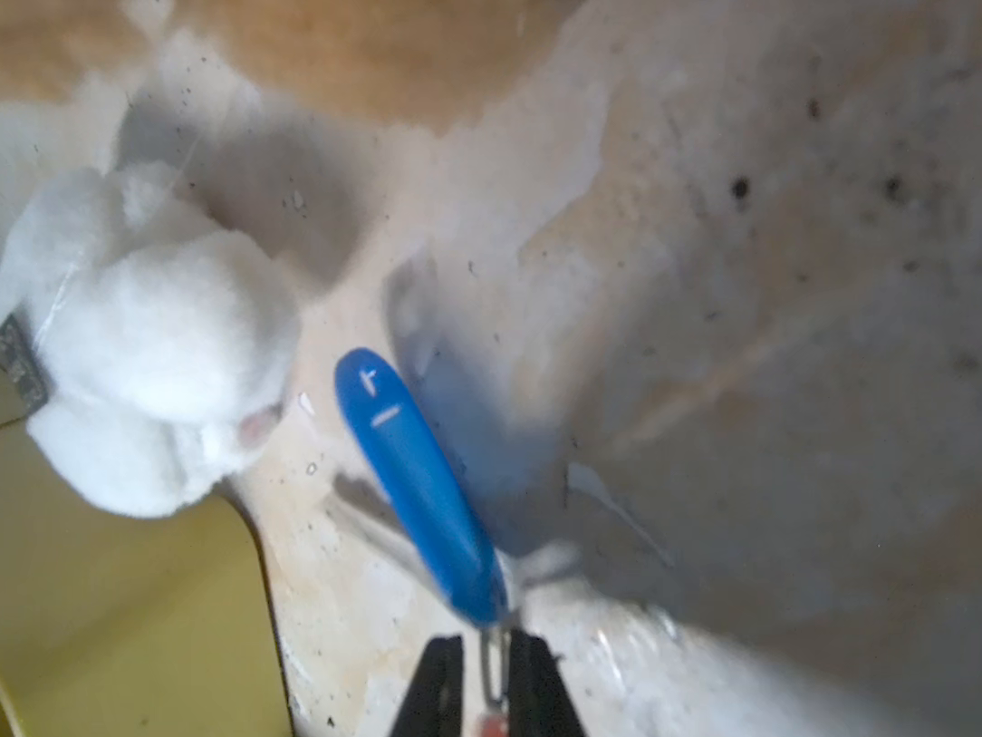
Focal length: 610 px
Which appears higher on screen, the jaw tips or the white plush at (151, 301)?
The white plush at (151, 301) is higher in the picture.
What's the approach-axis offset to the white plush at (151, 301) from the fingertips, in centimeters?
2.5 cm from the fingertips.
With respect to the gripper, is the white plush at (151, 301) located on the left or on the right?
I'd say left.
